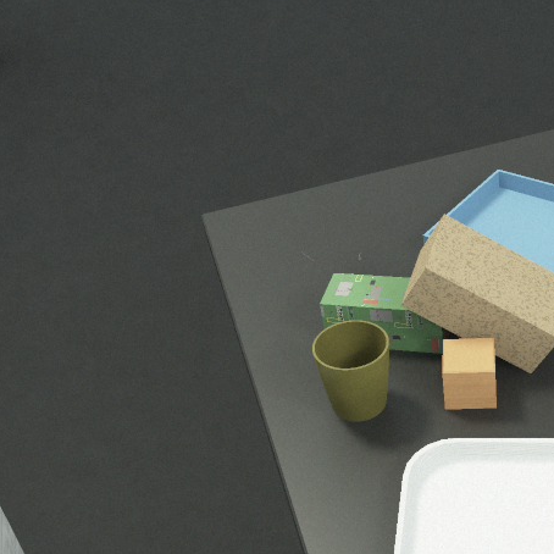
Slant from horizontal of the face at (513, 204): 0 deg
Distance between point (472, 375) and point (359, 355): 4 in
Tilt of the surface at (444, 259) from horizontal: 31 deg
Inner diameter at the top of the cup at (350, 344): 2 in
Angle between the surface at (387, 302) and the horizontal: 1 deg
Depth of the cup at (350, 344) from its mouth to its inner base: 2 in
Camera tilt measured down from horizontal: 35 deg
